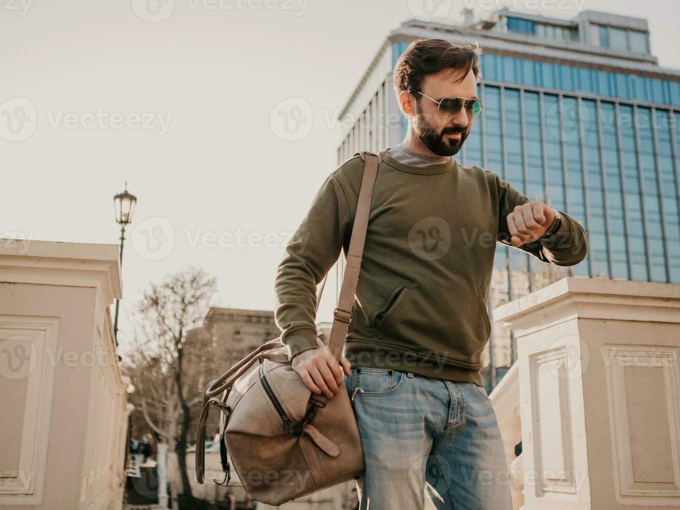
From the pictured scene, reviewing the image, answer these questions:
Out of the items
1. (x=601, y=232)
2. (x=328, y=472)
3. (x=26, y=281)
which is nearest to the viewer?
(x=328, y=472)

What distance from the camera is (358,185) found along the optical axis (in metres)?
2.34

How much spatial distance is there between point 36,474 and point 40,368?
1.80ft

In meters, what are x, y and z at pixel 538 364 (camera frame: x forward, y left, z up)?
(4.67, -1.35, -0.74)

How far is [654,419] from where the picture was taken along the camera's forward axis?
13.4 feet

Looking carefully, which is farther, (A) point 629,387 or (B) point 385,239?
(A) point 629,387

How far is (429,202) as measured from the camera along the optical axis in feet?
7.47

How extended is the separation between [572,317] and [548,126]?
66.9 meters

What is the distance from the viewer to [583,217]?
65.7 m

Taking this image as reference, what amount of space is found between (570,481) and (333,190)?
278 centimetres

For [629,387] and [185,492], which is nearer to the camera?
[629,387]

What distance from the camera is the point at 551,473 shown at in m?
4.32

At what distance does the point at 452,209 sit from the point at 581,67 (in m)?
72.9

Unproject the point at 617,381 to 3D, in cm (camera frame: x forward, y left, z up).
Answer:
(412, -166, -76)

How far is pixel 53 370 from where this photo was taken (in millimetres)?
3706

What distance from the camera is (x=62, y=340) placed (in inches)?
147

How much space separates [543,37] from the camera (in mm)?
73672

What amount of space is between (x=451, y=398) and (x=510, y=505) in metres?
0.40

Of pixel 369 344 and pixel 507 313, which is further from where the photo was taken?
pixel 507 313

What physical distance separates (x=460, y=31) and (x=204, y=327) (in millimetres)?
50237

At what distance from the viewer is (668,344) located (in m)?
4.19

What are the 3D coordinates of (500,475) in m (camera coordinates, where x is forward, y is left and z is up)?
(2.11, -0.49, -0.68)

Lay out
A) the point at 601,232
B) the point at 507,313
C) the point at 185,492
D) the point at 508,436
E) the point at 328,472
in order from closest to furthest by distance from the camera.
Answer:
the point at 328,472, the point at 507,313, the point at 508,436, the point at 185,492, the point at 601,232
